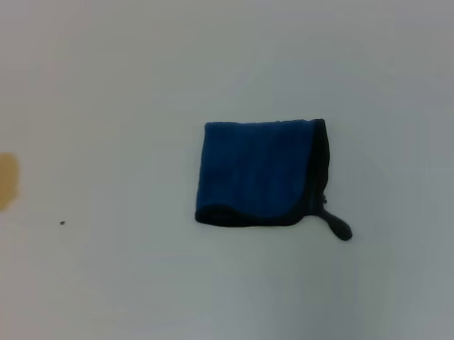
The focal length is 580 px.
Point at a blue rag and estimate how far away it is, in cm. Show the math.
Location: (263, 176)
Edge pixels: (201, 164), (327, 179)
Apparent size = sqrt((327 - 201)^2 + (179 - 164)^2) = 127 px
True size ≈ 12.4 cm
Distance = focal length * true size / apparent size = 580 * 12.4 / 127 = 56.6 cm
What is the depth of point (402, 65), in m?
0.626
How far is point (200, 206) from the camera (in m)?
0.550
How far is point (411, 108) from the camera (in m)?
0.606
